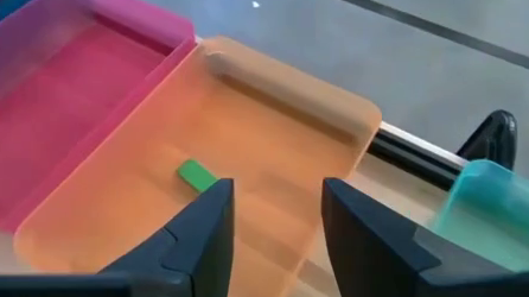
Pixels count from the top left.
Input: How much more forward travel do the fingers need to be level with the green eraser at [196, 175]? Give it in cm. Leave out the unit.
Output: 23
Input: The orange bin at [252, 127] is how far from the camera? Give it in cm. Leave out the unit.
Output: 40
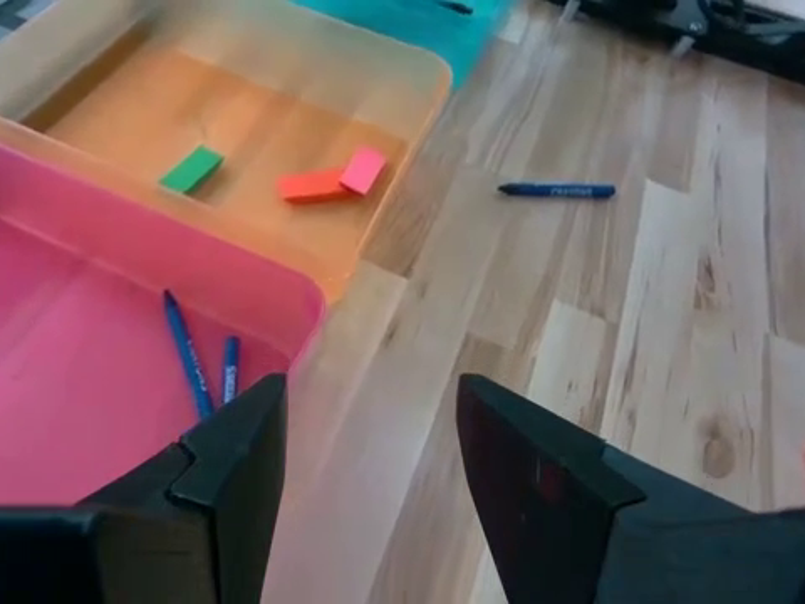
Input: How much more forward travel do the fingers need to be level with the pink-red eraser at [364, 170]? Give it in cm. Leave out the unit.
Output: 28
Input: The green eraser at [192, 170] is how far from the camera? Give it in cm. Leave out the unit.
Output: 36
